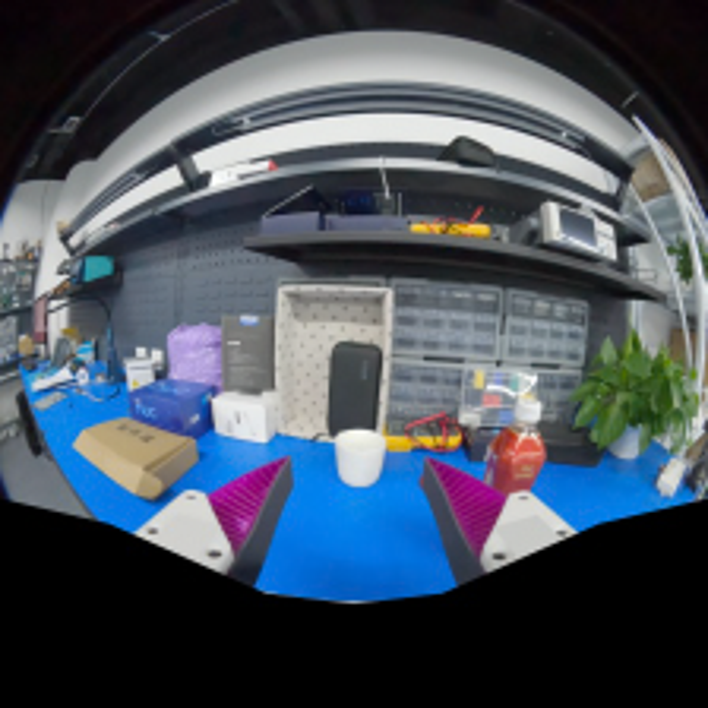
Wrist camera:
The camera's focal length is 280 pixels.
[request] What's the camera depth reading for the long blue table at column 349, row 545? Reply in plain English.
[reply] I'd say 0.305 m.
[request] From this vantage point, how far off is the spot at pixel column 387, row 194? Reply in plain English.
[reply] Depth: 0.587 m.
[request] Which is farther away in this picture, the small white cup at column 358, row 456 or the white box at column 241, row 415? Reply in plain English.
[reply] My answer is the white box.
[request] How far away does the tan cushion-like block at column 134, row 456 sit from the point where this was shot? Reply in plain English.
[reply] Close to 0.322 m.
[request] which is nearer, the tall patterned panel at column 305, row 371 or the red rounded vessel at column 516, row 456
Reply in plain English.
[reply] It looks like the red rounded vessel is nearer.
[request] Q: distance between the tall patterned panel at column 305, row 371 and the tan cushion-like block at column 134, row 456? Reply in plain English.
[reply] 0.461 m or so.
